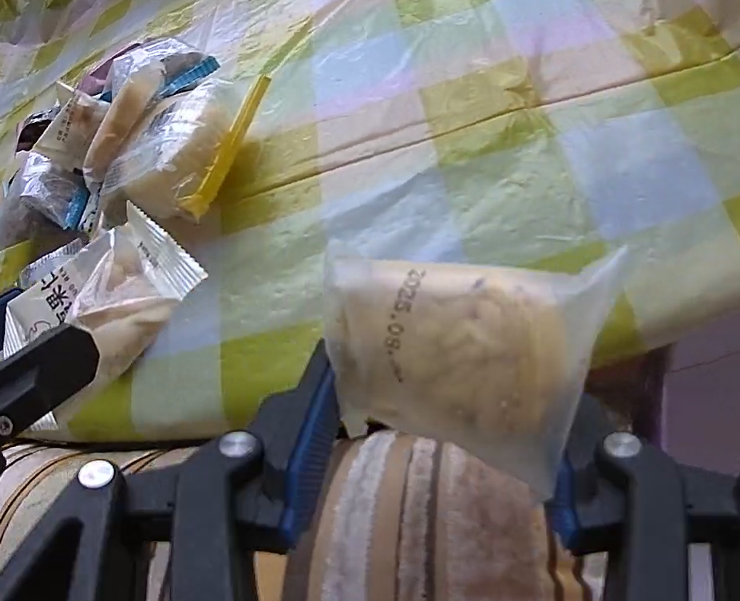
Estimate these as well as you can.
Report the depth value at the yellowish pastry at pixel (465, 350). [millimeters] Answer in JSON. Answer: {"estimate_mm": 88}
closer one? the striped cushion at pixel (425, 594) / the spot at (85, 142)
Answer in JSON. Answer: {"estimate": "striped cushion at pixel (425, 594)"}
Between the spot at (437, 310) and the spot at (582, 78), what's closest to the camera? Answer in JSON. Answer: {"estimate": "spot at (437, 310)"}
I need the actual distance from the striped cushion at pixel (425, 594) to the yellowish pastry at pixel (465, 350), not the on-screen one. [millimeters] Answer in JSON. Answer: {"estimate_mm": 79}
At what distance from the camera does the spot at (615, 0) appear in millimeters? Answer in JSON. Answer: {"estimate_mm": 214}
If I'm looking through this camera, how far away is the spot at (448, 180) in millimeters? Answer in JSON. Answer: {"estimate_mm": 209}
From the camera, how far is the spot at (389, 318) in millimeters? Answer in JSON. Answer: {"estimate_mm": 96}
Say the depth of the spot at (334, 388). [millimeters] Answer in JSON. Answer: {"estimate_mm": 106}
